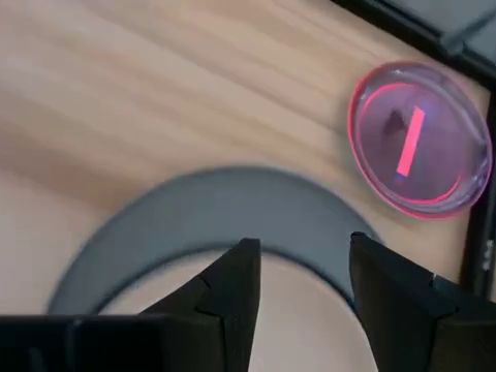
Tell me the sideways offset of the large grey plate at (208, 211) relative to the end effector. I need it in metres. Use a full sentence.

The lateral shift required before the jaws line up with the large grey plate at (208, 211) is 0.066 m to the left.

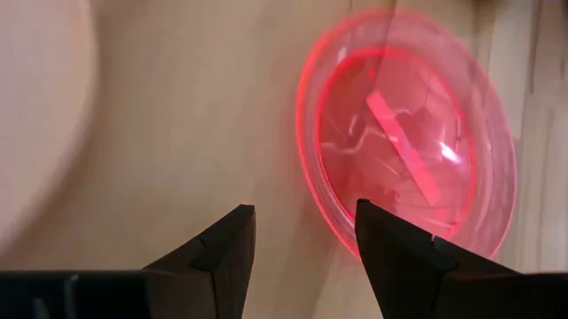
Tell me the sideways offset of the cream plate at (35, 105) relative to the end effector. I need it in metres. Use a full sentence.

The lateral shift required before the jaws line up with the cream plate at (35, 105) is 0.100 m to the left.

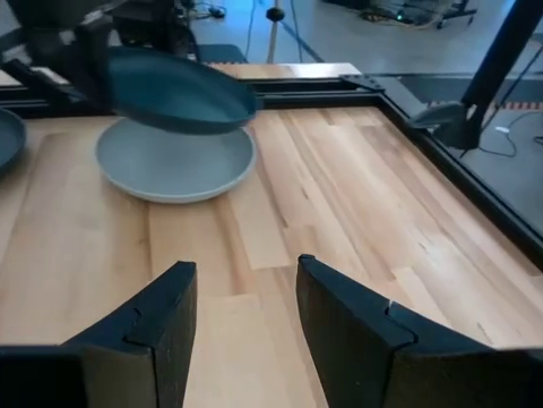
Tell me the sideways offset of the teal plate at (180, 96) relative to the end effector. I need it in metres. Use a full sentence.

The lateral shift required before the jaws line up with the teal plate at (180, 96) is 0.054 m to the left.

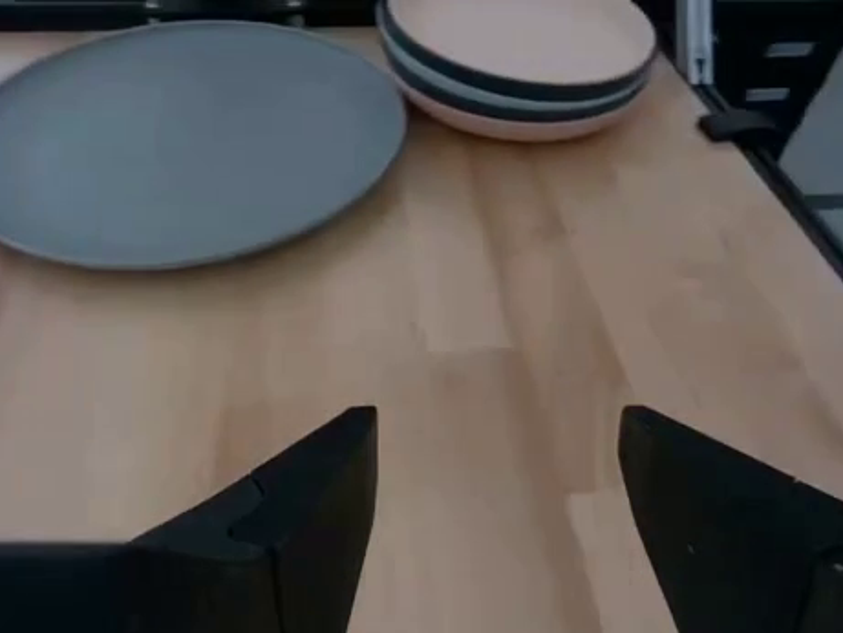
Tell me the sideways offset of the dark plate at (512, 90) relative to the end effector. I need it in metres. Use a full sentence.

The lateral shift required before the jaws line up with the dark plate at (512, 90) is 0.023 m to the right.

